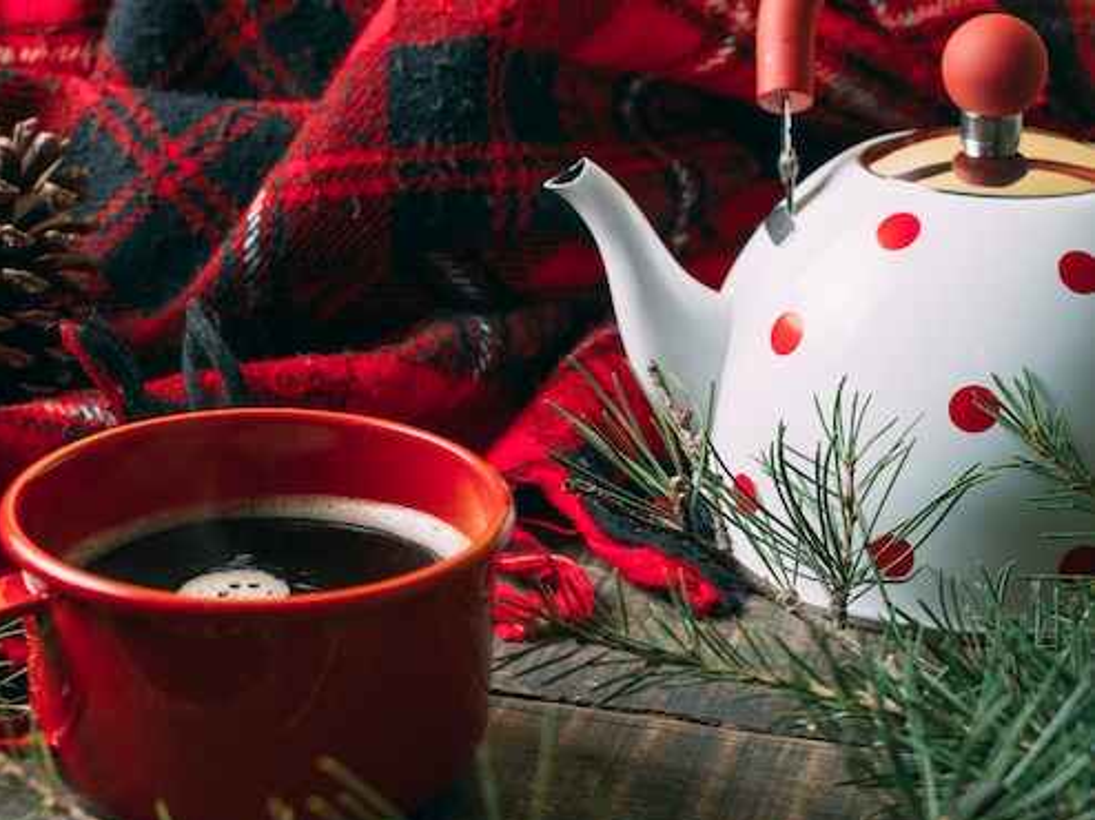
The red mug lies at roughly 45.6cm from the camera.
Of the spot at pixel column 1011, row 393 and the spot at pixel column 406, row 637, the one nearer the lens is the spot at pixel column 406, row 637.
From the camera's viewpoint, the farther of the teapot spout and the spot at pixel column 304, row 87 is the spot at pixel column 304, row 87.
The spot at pixel column 659, row 774 has a depth from the camera of 51.1cm.
